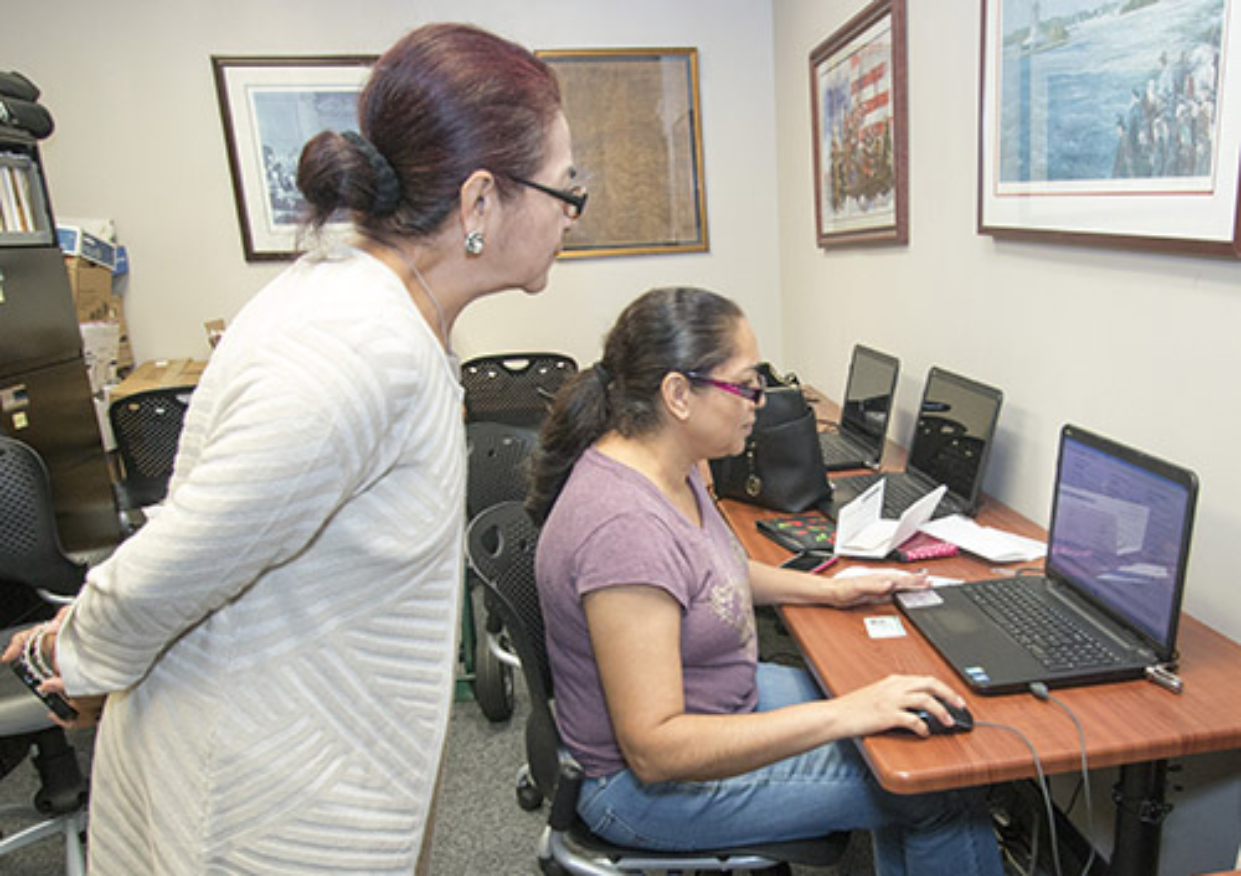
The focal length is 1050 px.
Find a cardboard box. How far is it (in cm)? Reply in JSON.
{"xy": [160, 375], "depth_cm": 341.1}
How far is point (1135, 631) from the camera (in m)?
1.485
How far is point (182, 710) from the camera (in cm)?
111.9
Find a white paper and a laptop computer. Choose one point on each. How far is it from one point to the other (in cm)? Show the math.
White paper: pixel (986, 539), depth ≈ 191.6 cm
Laptop computer: pixel (1080, 579), depth ≈ 160.3 cm
Difference across the image ≈ 4.6 cm
Depth difference = 191.6 − 160.3 = 31.3 cm
Distance = √(difference across the image² + depth difference²) = √(4.6² + 31.3²) = 31.6 cm
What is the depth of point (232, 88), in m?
3.468
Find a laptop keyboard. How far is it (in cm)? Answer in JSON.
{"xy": [1041, 626], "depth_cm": 155.5}
